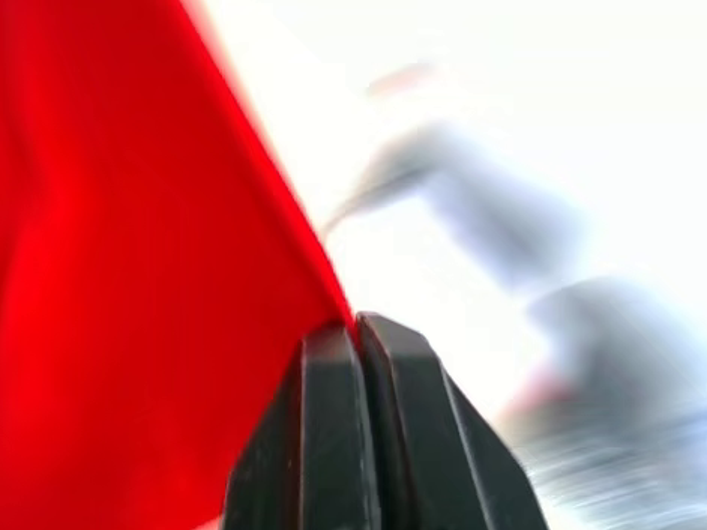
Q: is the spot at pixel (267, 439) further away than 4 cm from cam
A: yes
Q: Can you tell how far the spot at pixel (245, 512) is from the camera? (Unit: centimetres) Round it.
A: 6 cm
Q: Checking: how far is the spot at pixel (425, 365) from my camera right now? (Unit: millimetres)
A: 74 mm
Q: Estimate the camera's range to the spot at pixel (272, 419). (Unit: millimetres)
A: 67 mm
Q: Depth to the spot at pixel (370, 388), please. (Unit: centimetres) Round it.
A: 7 cm
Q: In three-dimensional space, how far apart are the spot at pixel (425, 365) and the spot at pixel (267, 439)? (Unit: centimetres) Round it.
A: 2 cm
